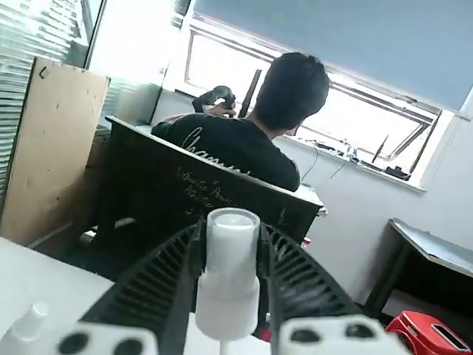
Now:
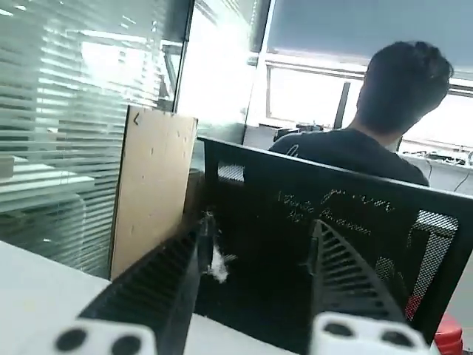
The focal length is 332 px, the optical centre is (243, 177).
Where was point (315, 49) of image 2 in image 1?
[238, 26]
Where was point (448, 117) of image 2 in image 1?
[340, 113]
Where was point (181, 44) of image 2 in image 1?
out of view
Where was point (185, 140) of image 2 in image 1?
[95, 97]
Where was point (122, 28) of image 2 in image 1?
out of view
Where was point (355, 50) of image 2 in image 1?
[273, 36]
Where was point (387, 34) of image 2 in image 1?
[303, 28]
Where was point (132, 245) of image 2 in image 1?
[27, 199]
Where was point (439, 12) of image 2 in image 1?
[348, 18]
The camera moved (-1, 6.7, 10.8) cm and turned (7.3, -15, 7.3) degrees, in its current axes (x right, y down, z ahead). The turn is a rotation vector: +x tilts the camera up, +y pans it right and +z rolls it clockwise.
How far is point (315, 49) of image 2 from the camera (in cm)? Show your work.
Same point in image 1: (238, 26)
Lens distortion: small
Corrected for the turn = (238, 26) rotated by (-7.3, 15, -7.3) degrees = (308, 68)
Shift in y = 68 - 49 = 19 px
Pixels from centre = 68 - 177 = -109 px
Depth = (focal length * move down - pixels from centre * move ahead) / shift = (332 * 6.7 - (-109) * 10.8) / 19 = (2224.4 - (-1177.2)) / 19 = 3401.6 / 19 = 179.0 cm
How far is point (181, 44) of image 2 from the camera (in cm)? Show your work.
Same point in image 1: out of view, so can't triangulate
Depth by eye ~ 123.8 cm
